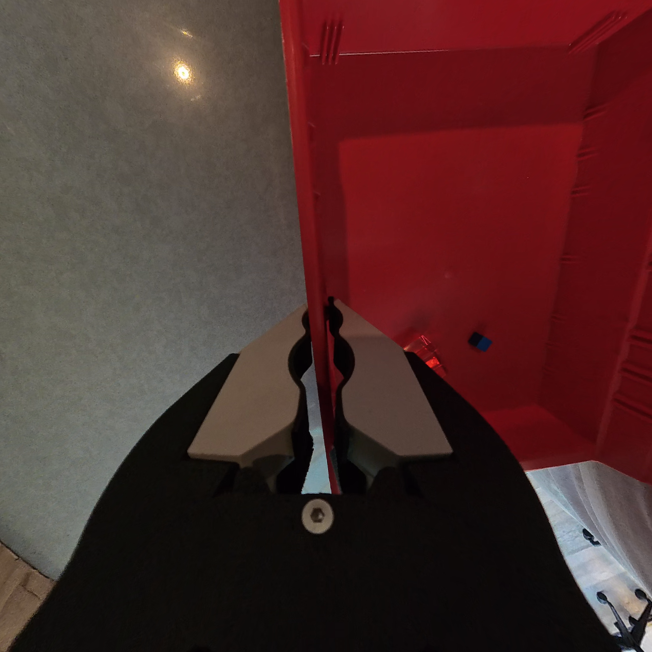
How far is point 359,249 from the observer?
0.190 meters

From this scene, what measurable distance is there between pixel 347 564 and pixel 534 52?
0.884 ft

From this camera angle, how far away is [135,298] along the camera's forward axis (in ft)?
0.612

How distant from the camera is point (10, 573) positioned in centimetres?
22.2

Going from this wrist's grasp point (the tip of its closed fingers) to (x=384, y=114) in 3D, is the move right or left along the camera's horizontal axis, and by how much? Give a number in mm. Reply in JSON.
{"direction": "right", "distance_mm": 37}

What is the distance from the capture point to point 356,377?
85 millimetres

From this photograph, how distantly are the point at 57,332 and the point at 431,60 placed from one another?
296mm

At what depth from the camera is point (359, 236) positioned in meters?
0.187

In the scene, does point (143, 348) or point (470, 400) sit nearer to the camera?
point (143, 348)

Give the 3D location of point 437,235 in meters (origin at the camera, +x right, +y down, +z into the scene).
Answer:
(0.079, -0.064, 0.193)

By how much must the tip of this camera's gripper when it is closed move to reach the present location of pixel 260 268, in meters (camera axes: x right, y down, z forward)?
(-0.045, -0.026, 0.038)

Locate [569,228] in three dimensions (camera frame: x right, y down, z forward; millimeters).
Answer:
(179, -72, 202)

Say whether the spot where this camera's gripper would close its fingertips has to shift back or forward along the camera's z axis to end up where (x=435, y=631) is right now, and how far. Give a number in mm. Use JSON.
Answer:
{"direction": "back", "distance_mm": 115}

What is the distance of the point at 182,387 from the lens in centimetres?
20.9

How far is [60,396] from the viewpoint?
200 millimetres

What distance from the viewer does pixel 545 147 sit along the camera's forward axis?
0.604 ft

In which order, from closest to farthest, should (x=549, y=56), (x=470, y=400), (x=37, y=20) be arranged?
1. (x=37, y=20)
2. (x=549, y=56)
3. (x=470, y=400)

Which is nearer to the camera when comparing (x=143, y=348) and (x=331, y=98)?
(x=331, y=98)

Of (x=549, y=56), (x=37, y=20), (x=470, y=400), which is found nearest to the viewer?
(x=37, y=20)

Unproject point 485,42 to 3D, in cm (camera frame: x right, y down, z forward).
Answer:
(9.3, -16.5, 16.0)

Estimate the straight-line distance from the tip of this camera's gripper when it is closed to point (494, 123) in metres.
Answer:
0.161

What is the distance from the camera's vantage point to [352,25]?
14.1 cm

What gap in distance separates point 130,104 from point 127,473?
197mm

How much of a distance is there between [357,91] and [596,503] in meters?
0.396

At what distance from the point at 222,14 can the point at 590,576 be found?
3129mm

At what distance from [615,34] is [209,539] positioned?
0.305 metres
